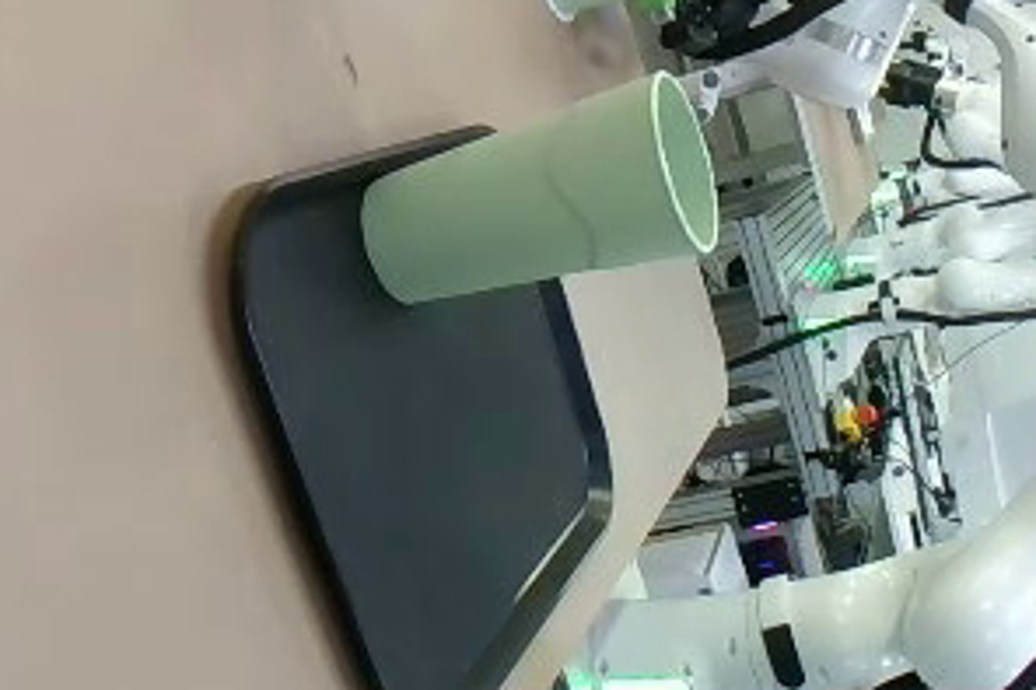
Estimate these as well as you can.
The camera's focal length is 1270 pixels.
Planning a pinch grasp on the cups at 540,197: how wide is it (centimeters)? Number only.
7.1

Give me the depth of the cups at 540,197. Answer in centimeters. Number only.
56.1

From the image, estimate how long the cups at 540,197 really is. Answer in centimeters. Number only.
17.1

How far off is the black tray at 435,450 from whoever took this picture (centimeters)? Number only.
63.1

